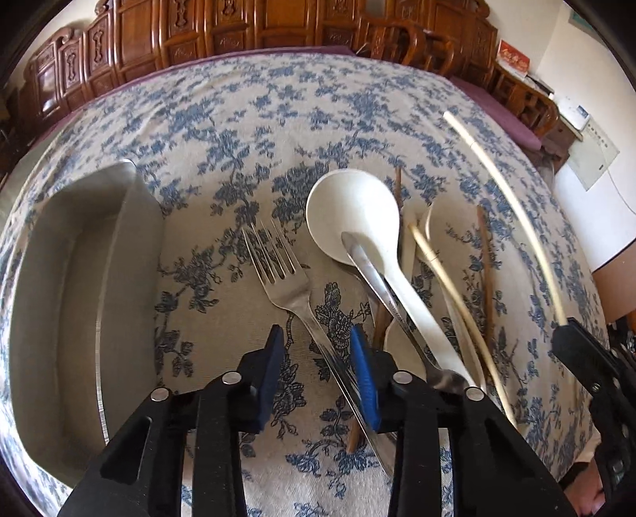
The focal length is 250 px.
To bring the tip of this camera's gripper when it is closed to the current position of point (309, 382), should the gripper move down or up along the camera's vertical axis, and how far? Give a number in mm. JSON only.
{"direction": "down", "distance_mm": 27}

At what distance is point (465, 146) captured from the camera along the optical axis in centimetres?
25.5

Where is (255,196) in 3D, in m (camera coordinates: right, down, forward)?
(-0.048, -0.057, 0.178)

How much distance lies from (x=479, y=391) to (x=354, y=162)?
0.202 m

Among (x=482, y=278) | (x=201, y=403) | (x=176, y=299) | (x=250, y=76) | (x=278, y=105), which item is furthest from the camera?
(x=250, y=76)

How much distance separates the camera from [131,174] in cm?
12.1

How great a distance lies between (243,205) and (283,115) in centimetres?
14.3

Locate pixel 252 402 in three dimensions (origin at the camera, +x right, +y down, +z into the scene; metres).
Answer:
(-0.022, 0.044, 0.072)

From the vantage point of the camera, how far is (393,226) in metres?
0.141

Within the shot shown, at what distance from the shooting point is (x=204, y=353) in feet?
0.413

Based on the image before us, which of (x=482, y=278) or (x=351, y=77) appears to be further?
(x=351, y=77)

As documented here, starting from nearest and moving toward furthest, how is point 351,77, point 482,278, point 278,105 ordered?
point 482,278
point 278,105
point 351,77

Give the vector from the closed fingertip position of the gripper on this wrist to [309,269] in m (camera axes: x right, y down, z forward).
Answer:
(-0.005, -0.035, 0.024)

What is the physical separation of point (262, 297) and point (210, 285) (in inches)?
1.37

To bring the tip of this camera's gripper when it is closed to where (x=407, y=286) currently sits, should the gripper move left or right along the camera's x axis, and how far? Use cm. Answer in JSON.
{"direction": "right", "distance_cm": 5.1}

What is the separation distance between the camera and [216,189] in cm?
17.8

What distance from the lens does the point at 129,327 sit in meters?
0.097

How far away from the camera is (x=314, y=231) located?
0.151 metres

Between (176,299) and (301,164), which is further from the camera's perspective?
(301,164)

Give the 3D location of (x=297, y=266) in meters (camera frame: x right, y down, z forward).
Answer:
(-0.013, -0.003, 0.155)

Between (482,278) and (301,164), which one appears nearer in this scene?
(482,278)

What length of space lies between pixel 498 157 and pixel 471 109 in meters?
0.179

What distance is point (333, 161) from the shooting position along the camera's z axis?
0.667ft

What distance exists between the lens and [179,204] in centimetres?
17.0

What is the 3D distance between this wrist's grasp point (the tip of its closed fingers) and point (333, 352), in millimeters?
16

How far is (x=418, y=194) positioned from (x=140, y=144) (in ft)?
1.019

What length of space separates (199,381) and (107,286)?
7.3cm
